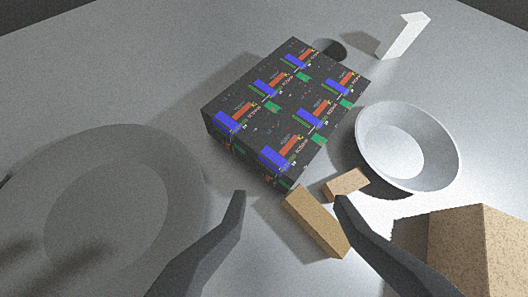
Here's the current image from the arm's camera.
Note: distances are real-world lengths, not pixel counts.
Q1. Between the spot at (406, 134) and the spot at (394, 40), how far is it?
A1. 17.8 cm

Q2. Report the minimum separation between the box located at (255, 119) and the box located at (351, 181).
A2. 3.0 cm

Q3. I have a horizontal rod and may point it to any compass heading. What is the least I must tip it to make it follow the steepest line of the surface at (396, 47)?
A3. 90°

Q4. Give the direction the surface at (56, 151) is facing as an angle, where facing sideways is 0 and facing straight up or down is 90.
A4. 72°

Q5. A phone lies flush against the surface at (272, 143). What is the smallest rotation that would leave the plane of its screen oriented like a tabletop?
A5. 0°

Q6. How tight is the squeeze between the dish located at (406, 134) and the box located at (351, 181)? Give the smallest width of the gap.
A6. 1.1 cm

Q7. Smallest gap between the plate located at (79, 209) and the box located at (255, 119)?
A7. 3.7 cm

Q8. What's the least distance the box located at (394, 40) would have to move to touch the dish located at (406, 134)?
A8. 12.8 cm

